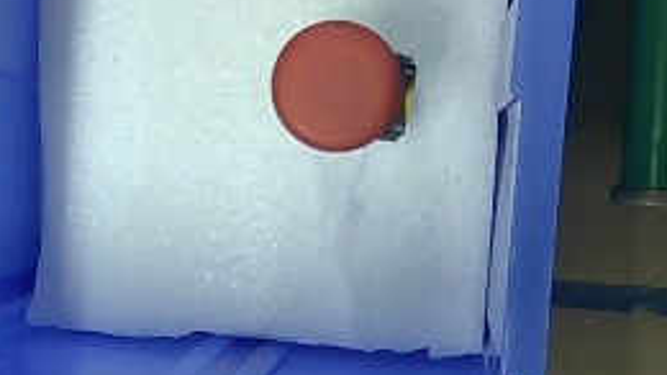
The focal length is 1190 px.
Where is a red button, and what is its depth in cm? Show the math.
Location: (337, 75)
Endpoints: (273, 86), (404, 86)
Size in pixels = 404 - 273 = 131 px
Real size: about 3.8 cm
Distance = focal length * real size / size in pixels = 1190 * 3.8 / 131 = 34.5 cm
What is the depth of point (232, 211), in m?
0.428
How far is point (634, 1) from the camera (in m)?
0.375
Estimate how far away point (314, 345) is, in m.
0.430
